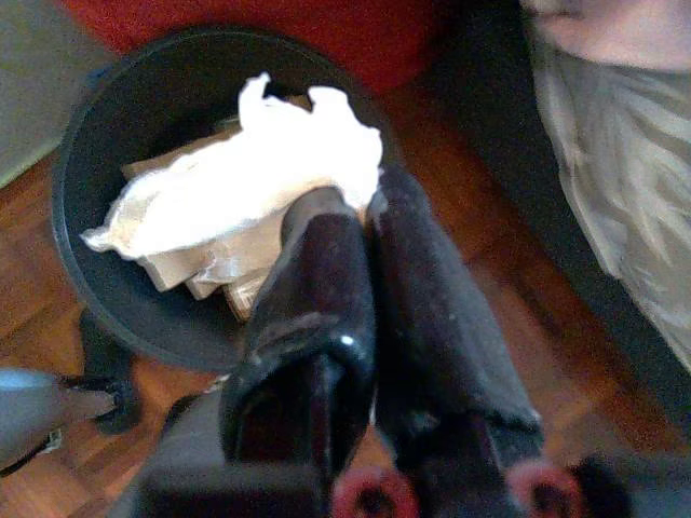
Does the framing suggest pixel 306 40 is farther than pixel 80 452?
No

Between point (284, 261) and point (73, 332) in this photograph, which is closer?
point (284, 261)

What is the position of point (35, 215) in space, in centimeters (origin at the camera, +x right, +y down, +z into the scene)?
(-45.9, -5.5, 64.3)

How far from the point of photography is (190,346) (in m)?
0.415

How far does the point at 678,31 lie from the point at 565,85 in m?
0.114

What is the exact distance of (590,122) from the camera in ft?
1.100

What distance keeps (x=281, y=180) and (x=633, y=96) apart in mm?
305

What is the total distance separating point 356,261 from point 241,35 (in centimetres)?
37.9

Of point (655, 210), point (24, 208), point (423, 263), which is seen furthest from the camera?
point (24, 208)

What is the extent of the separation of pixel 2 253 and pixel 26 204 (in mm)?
81

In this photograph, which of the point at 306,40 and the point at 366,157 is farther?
the point at 306,40

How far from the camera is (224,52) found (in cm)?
38.7

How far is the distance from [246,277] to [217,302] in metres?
0.060

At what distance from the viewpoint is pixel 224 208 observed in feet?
0.302

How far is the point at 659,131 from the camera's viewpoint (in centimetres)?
29.5

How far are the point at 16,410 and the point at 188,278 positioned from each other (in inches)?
7.25

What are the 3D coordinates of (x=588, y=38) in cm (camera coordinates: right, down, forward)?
(14.0, -12.2, 24.6)

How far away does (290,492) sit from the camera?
0.045 meters

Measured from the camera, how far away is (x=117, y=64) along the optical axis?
363 millimetres

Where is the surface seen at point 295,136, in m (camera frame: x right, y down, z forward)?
(-0.010, -0.024, 0.091)

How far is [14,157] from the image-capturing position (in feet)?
2.015

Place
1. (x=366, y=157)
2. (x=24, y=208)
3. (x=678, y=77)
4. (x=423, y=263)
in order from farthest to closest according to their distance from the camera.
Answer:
(x=24, y=208), (x=678, y=77), (x=366, y=157), (x=423, y=263)

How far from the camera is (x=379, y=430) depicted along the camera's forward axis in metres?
0.067
